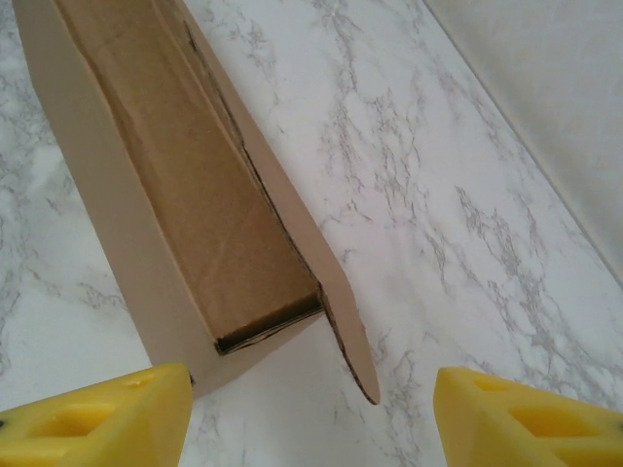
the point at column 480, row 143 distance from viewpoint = 504 mm.
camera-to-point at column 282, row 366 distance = 283 mm.
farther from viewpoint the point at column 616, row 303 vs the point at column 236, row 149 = The point at column 616, row 303.
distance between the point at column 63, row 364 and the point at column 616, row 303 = 563 mm.
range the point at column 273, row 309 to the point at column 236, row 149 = 61 mm.
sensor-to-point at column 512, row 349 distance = 366 mm.
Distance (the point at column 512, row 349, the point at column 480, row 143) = 271 mm.
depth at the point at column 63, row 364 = 236 mm.
